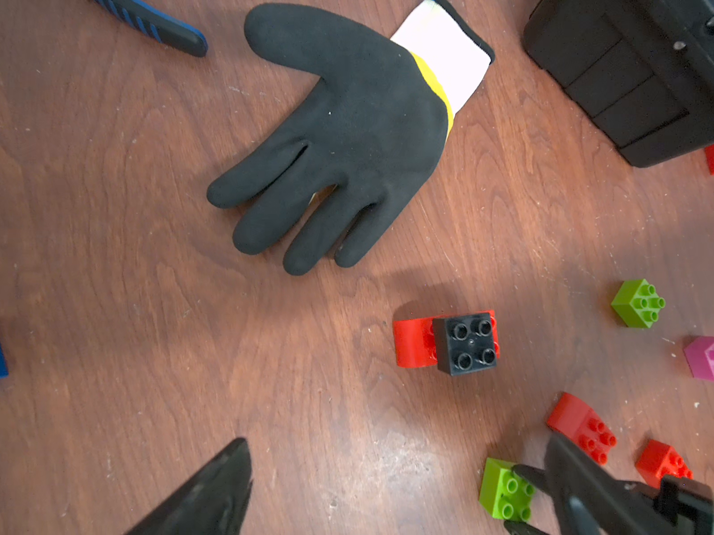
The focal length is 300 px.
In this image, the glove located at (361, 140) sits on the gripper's left.
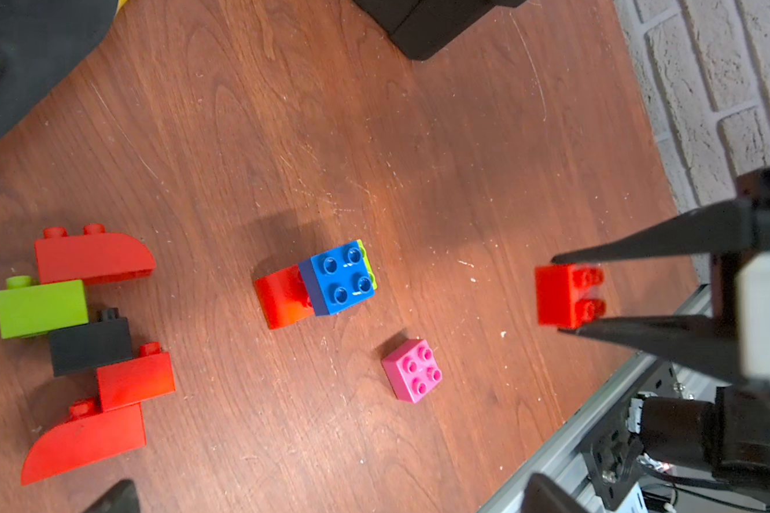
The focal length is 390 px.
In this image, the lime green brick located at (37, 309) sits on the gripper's left.
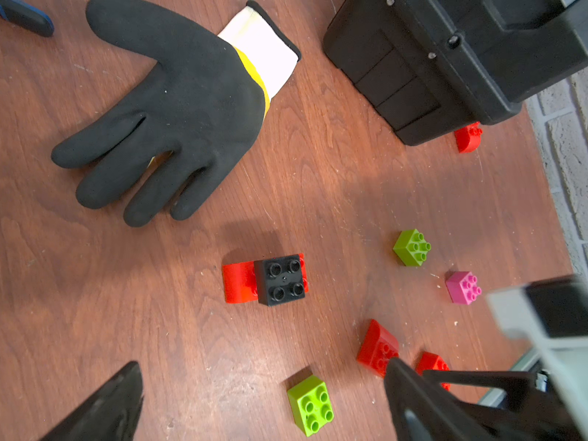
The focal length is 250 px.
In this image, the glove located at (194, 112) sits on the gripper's left.
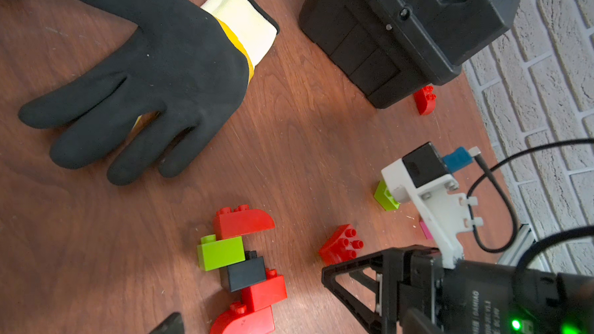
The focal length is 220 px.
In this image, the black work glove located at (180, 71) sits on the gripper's left.
